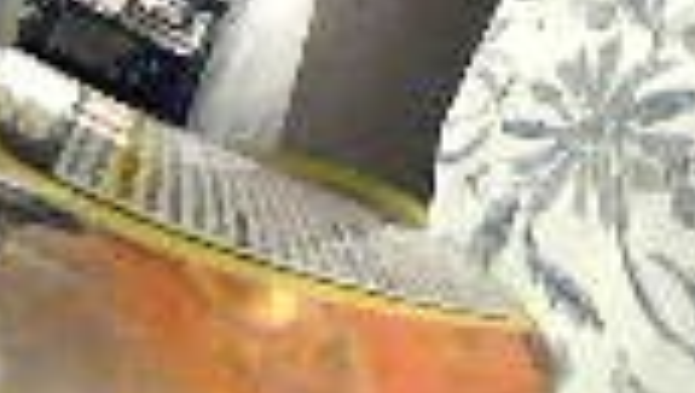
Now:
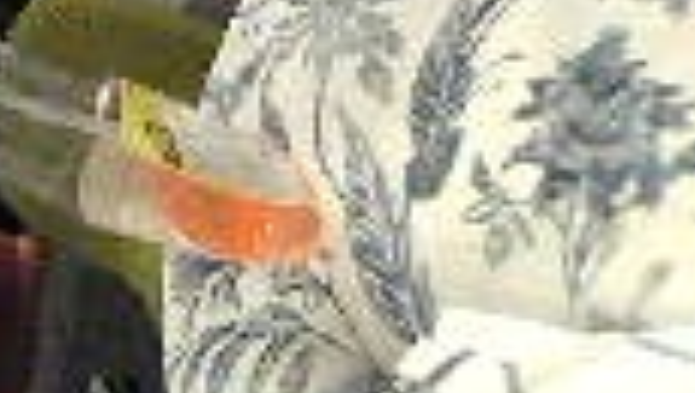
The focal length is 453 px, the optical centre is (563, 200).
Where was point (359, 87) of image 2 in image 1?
[681, 227]
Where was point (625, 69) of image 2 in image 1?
out of view
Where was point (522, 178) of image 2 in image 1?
out of view
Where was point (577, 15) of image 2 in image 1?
out of view
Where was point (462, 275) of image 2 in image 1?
out of view
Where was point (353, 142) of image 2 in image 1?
out of view
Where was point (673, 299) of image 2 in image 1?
out of view
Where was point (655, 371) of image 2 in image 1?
out of view
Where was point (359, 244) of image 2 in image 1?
out of view
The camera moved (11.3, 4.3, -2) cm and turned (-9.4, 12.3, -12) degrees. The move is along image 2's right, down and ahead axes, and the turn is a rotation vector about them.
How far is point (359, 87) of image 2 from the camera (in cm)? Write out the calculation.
Match in image 1: (681, 227)
Lens distortion: too large to triangulate
Depth: about 21.6 cm
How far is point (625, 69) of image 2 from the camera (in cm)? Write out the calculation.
Match in image 1: out of view, so can't triangulate
Depth: about 18.8 cm
